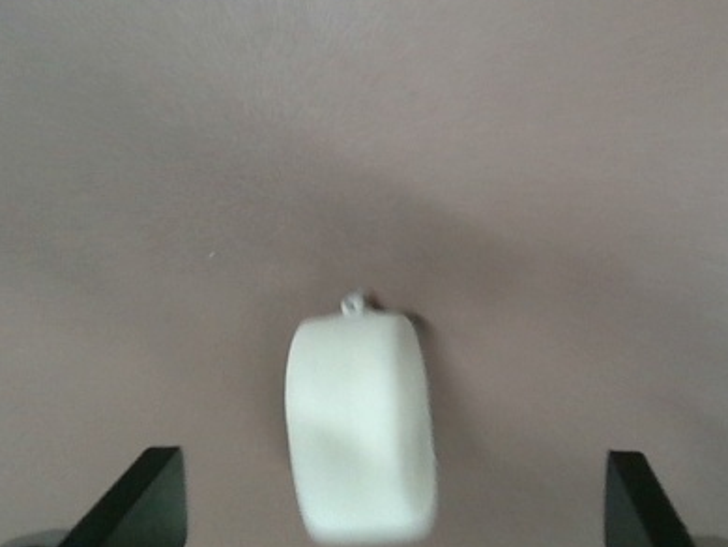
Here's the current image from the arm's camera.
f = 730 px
What translation, sideways and vertical only, points the jaws at the bun? No need to be exact.
Answer: left: 1 centimeter, up: 1 centimeter
In this picture, how far from the camera is the bun?
1: 40 centimeters
2: 18 centimeters
3: 8 centimeters
Answer: 2
